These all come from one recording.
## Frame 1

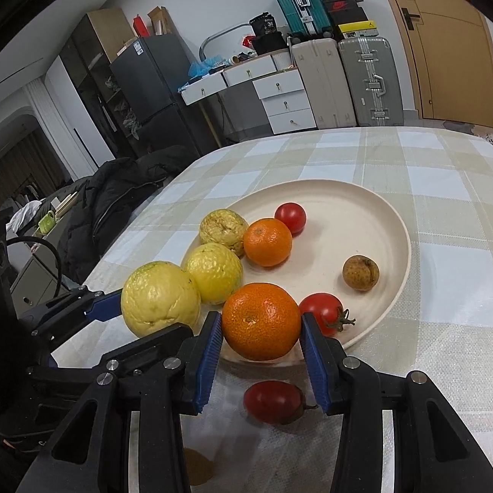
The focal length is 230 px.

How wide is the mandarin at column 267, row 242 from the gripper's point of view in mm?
40 millimeters
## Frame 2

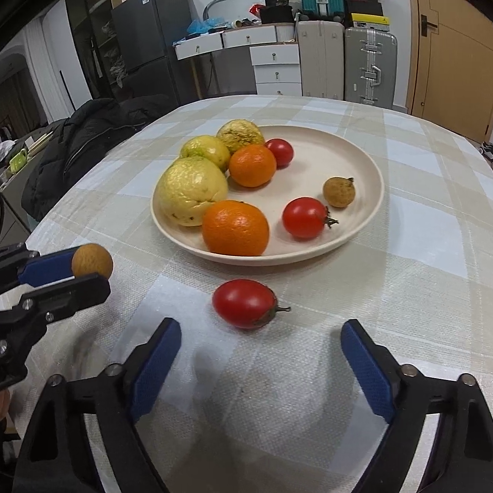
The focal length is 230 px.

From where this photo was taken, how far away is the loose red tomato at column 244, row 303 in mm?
114 millimeters
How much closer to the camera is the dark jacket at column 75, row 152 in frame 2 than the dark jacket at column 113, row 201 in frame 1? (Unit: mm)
169 millimeters
